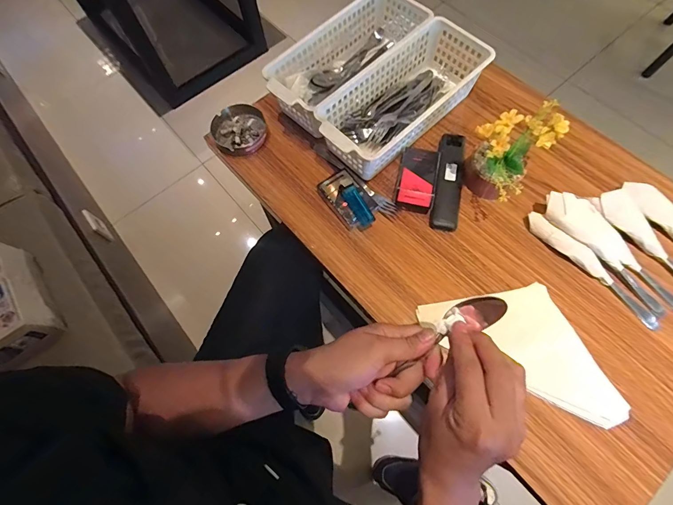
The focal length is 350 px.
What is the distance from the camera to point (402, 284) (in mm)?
510

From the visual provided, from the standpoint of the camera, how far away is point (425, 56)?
61.7cm

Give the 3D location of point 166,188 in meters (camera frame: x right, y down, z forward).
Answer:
(-0.556, -0.209, 1.146)

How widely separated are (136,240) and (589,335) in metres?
1.210

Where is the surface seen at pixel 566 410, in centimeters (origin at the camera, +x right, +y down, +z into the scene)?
(28.7, 19.7, 43.8)

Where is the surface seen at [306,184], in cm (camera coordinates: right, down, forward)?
(-4.9, -11.3, 58.0)

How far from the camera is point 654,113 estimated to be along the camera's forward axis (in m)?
1.187

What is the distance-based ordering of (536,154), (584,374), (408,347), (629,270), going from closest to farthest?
(408,347), (584,374), (629,270), (536,154)

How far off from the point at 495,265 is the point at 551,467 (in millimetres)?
258

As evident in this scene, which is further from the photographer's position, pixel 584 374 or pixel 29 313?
pixel 29 313

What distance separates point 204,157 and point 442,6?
114.2cm

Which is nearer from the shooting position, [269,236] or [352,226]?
[352,226]

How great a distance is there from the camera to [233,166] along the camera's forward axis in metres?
0.596

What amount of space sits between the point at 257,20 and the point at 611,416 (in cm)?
140.5

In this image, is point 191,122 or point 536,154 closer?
point 536,154

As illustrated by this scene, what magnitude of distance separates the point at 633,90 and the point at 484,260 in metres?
1.204

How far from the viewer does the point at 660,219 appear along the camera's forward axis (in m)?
0.505

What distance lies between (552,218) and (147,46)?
1.244 metres

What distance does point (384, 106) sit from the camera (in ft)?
1.955

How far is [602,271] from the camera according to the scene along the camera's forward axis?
0.489 meters

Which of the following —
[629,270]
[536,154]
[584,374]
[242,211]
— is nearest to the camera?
[584,374]

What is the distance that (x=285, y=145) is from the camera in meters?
0.605

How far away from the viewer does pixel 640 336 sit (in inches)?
18.31
